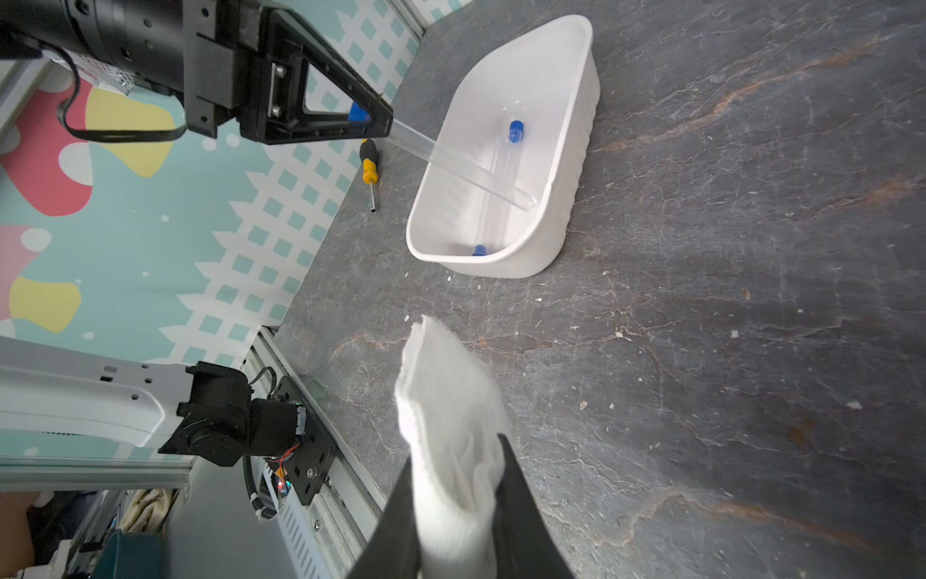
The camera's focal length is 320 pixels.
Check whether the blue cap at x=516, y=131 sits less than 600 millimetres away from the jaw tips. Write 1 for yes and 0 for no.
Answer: 1
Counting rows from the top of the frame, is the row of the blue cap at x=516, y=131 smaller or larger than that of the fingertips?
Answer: smaller
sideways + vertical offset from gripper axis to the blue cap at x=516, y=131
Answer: right: 69 millimetres, up: 64 millimetres
